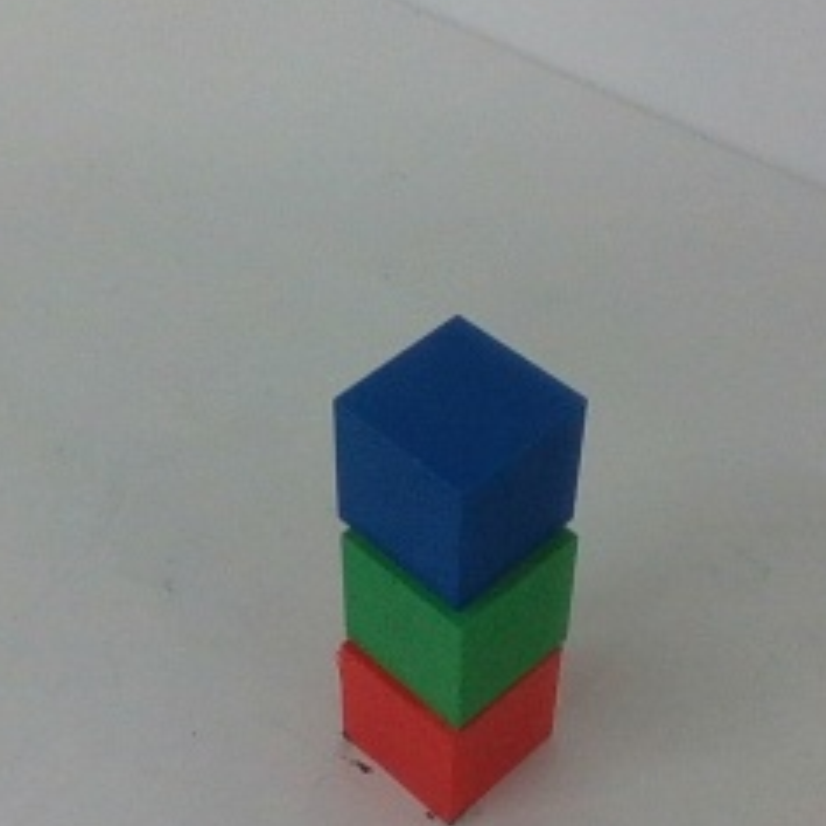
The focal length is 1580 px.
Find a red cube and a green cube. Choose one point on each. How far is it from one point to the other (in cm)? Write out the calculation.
Red cube: at (446, 761), depth ≈ 48.5 cm
Green cube: at (446, 649), depth ≈ 44.9 cm
Difference in the image plane ≈ 4.0 cm
Depth difference = 48.5 - 44.9 = 3.6 cm
Distance = √(difference in the image plane² + depth difference²) = √(4.0² + 3.6²) = 5.4 cm
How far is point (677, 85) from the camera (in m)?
0.75
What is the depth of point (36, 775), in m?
0.52
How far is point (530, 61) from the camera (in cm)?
79.2
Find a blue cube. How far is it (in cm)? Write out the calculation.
Position in the image: (460, 421)
Edges: (363, 383), (555, 530)
Apparent size = √((555 - 363)² + (530 - 383)²) = 242 px
Actual size ≈ 6.9 cm
Distance from the camera = focal length · actual size / apparent size = 1580 · 6.9 / 242 = 45.0 cm
